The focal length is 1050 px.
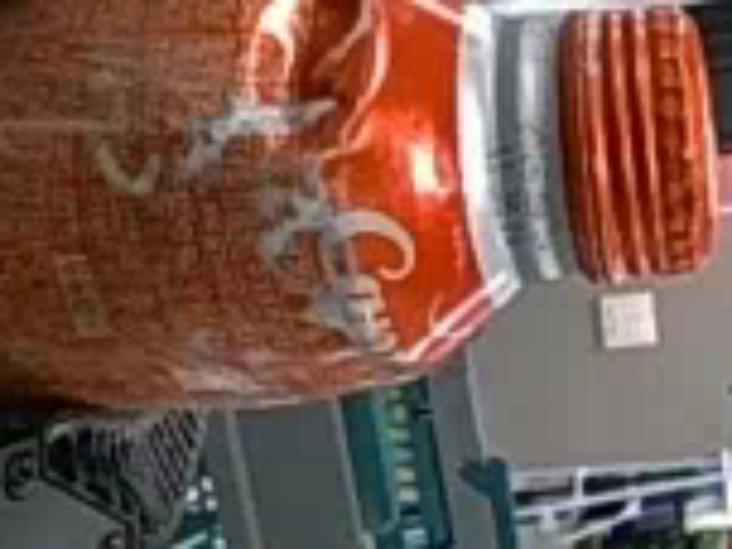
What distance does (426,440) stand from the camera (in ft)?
2.19

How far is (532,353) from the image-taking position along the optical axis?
2.45 m

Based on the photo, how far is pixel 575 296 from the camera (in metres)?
2.40

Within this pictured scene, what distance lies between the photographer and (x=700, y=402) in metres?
2.38

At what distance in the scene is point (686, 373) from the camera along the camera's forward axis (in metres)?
2.37

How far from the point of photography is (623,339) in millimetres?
2392
